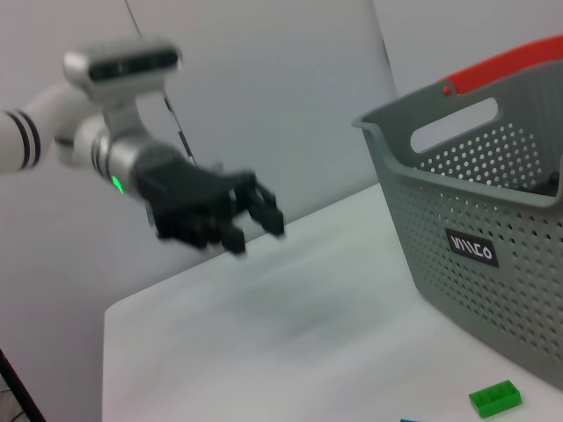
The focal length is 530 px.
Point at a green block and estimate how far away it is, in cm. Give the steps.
Pixel: (494, 397)
Opposite edges: (474, 407), (518, 390)
Size in pixels = √((518 − 474)² + (407 − 390)²) = 47 px
Real size ≈ 3.4 cm
Distance = focal length × real size ÷ size in pixels = 530 × 3.4 ÷ 47 = 38.3 cm
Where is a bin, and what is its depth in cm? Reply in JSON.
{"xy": [474, 202], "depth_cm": 37.3}
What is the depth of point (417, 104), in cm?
56.0
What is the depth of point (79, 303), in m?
0.88
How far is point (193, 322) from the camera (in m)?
0.70
